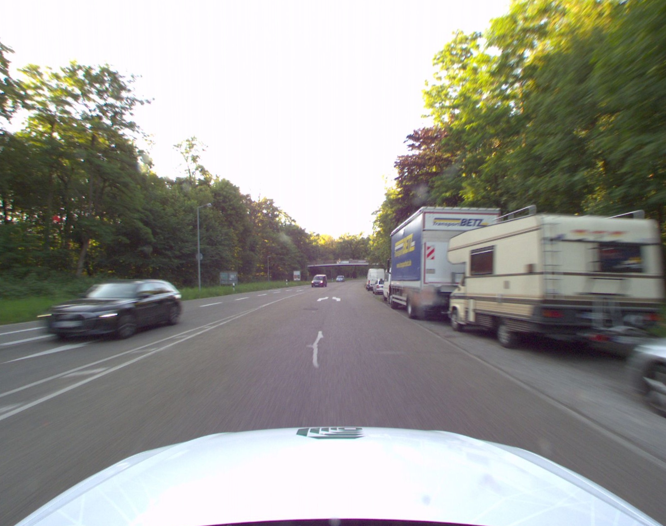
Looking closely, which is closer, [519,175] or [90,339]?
[90,339]

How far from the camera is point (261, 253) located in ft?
242

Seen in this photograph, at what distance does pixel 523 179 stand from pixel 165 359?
596 inches

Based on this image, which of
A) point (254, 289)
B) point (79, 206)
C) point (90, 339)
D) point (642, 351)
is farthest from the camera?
point (254, 289)

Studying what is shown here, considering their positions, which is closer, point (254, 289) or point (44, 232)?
point (44, 232)

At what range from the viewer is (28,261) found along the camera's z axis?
3011 cm

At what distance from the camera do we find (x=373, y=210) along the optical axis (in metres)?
67.8

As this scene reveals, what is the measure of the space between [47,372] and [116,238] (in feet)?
93.9

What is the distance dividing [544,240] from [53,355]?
942cm

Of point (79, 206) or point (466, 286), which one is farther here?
point (79, 206)

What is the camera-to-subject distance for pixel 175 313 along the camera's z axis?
1298 centimetres

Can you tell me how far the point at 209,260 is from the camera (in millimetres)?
41499

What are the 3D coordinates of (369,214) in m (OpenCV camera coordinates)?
(6.28, -8.23, 70.03)

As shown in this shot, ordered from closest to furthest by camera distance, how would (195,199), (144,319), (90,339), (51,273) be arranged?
(90,339) < (144,319) < (51,273) < (195,199)

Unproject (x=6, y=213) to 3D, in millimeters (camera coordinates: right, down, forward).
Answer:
(-31319, -4598, 37968)

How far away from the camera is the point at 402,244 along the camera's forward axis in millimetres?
17483

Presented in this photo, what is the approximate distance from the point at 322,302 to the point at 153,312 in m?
12.9

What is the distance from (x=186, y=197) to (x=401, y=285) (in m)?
40.8

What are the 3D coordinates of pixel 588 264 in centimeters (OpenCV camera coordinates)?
(462, 3, 740)

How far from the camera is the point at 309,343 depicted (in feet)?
30.2

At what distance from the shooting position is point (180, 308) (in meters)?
13.4

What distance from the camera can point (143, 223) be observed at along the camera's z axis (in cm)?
3561

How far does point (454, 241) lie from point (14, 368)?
1053 cm
